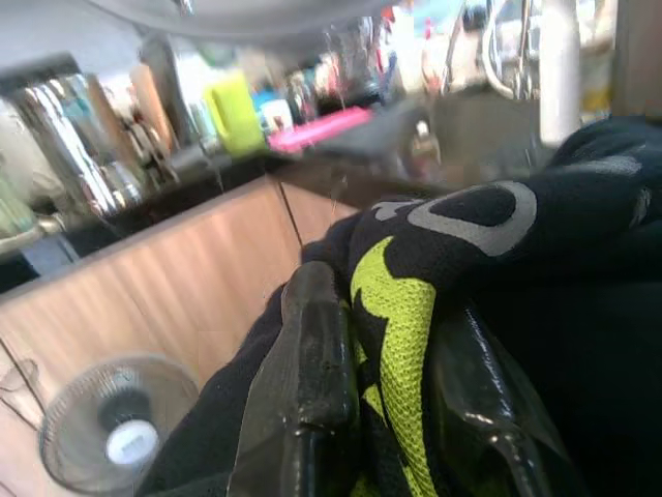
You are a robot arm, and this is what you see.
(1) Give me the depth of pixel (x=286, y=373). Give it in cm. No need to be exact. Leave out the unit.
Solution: 6
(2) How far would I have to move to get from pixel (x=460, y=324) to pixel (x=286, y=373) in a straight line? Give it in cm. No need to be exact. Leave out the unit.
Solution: 3
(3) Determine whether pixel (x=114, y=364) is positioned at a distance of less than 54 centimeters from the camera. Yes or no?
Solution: no
